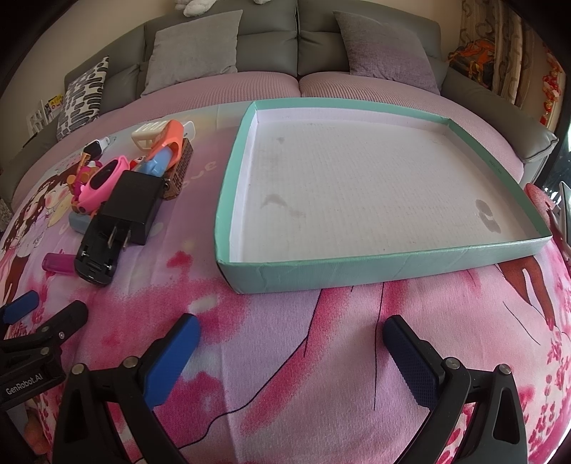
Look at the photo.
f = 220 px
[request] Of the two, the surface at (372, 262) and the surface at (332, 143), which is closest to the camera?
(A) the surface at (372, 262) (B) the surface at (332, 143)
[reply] (A)
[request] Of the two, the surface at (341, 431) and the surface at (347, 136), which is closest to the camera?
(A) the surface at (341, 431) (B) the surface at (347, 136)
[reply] (A)
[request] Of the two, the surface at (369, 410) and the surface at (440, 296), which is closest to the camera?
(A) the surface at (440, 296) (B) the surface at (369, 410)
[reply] (B)
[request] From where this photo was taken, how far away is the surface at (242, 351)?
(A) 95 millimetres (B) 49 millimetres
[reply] (A)
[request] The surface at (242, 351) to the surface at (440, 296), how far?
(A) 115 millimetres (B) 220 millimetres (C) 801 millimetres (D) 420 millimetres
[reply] (A)
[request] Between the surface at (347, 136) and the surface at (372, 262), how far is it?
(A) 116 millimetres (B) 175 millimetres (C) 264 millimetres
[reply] (B)
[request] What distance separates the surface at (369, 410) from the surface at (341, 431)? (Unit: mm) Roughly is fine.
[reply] 16 millimetres.
